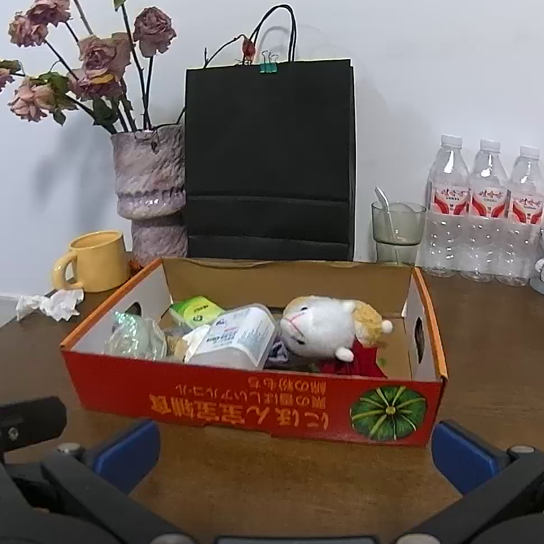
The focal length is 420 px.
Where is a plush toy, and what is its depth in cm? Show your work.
Pixel: (319, 327)
Endpoints: (332, 358), (339, 299)
Apparent size = sqrt((339 - 332)^2 + (358 - 299)^2) = 59 px
Actual size ≈ 5.0 cm
Depth = focal length * actual size / apparent size = 420 * 5.0 / 59 = 35.6 cm
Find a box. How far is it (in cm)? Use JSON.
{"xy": [272, 401], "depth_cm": 32.4}
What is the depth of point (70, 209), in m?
0.81
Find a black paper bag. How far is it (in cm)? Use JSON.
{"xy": [269, 139], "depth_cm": 55.6}
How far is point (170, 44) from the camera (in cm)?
60.1
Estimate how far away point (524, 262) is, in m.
0.61
